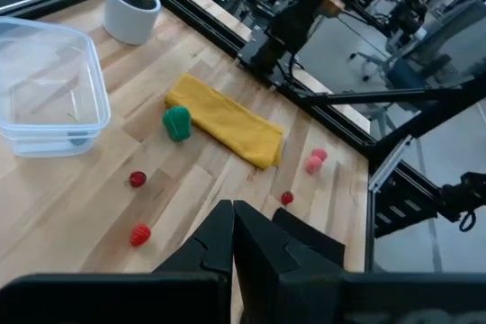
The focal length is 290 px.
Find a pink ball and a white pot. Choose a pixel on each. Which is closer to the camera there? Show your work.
Pink ball: pixel (313, 163), depth ≈ 59.6 cm
White pot: pixel (130, 21), depth ≈ 52.5 cm
Depths: 52.5 < 59.6
Closer to the camera: white pot
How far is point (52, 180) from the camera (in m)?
0.364
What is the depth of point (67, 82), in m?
0.450
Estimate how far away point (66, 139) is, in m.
0.341
